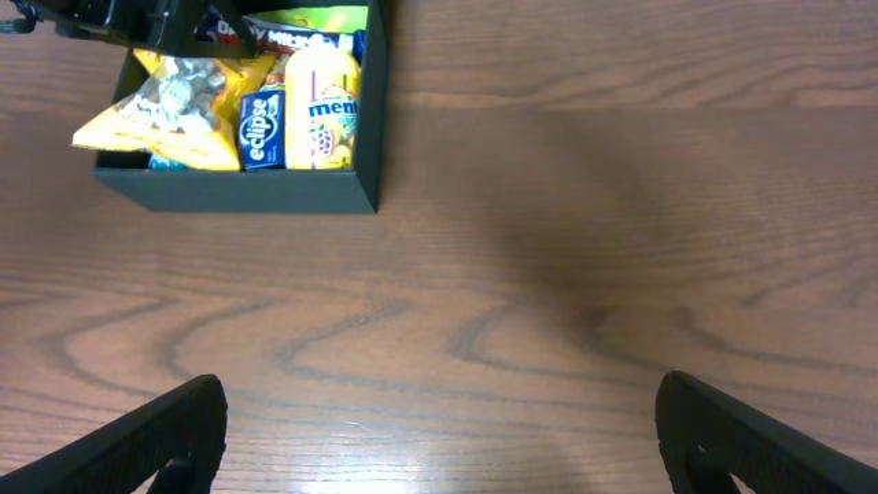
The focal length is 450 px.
fingertips to the blue chocolate bar @ <261, 131>, full move in tool frame pls
5.4 inches left, 0.3 inches up and 10.9 inches forward in the hand's frame.
Where's the box @ <266, 191> relative to the claw, left or right?
Hmm, left.
Along the gripper's pointing direction, how far is the fingertip plane from the box @ <266, 191>?
Still 10.0 inches.
